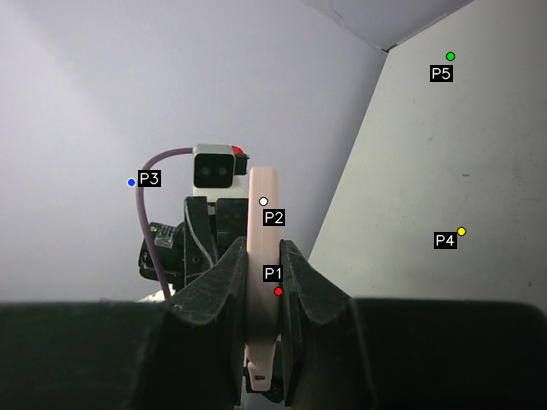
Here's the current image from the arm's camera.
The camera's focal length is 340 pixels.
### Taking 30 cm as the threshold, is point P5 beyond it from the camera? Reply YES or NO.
YES

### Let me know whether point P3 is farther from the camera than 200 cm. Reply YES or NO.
NO

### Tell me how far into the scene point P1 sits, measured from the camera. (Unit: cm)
11.9

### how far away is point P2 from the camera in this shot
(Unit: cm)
13.9

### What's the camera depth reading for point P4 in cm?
44.8

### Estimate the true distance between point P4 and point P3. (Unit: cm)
67.1

